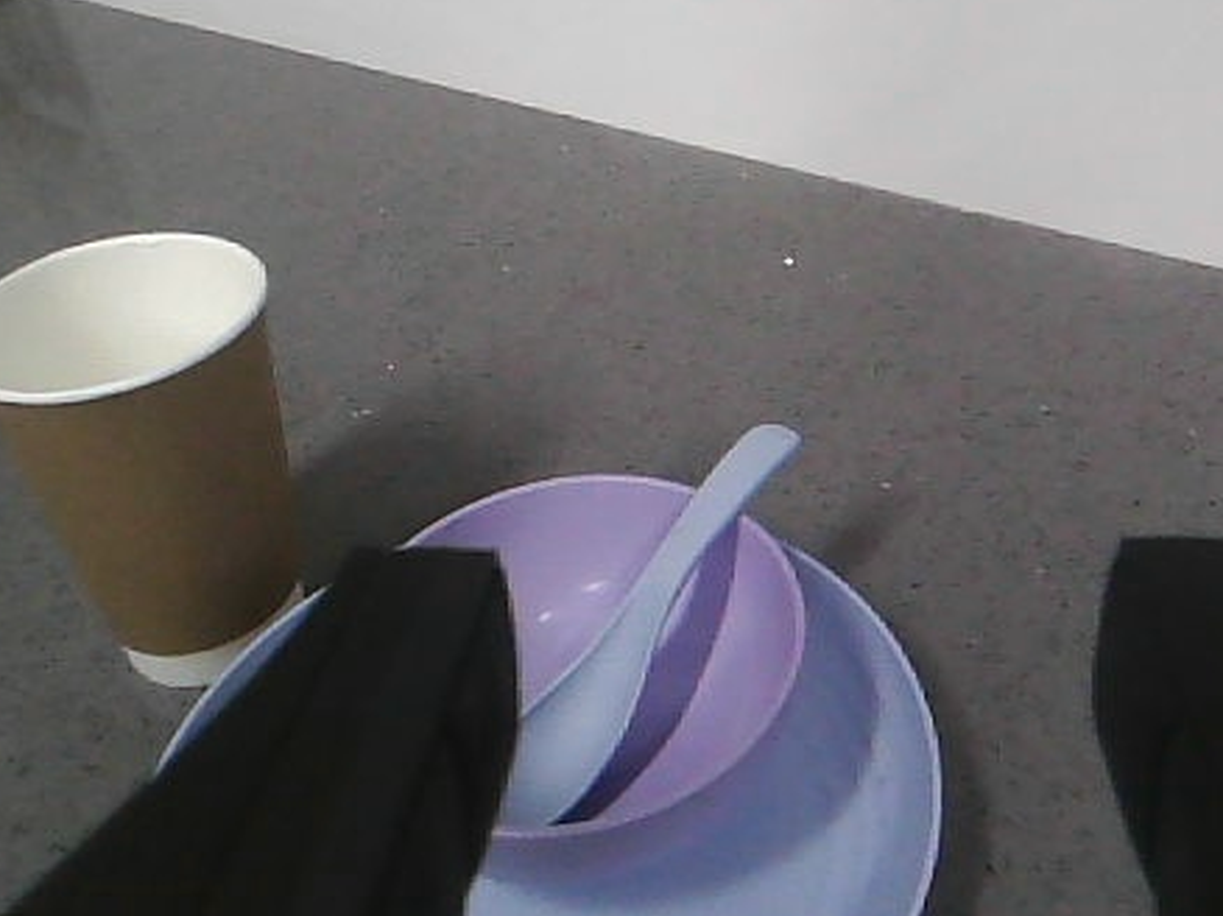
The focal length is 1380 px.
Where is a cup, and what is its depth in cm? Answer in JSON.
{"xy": [73, 344], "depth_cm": 45.0}
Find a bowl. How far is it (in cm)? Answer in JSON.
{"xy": [576, 537], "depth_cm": 46.0}
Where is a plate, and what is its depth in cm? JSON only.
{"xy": [788, 875], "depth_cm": 39.5}
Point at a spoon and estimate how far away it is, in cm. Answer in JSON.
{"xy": [571, 733], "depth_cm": 43.2}
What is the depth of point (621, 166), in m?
0.771
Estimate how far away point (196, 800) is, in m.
0.079
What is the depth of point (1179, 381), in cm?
59.5
